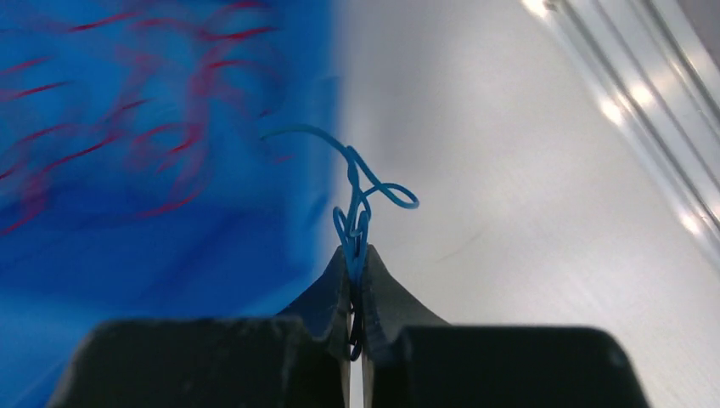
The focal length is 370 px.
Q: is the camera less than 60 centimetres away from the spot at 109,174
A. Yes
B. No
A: A. Yes
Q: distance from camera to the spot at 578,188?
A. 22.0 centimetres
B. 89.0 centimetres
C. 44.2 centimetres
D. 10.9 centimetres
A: A. 22.0 centimetres
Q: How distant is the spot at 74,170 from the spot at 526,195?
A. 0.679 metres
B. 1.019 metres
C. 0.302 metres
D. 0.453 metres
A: C. 0.302 metres
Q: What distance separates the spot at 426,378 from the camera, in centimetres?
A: 2.9 centimetres
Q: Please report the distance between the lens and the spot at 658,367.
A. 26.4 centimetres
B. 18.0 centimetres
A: A. 26.4 centimetres
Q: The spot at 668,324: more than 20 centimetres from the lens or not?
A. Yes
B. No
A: A. Yes
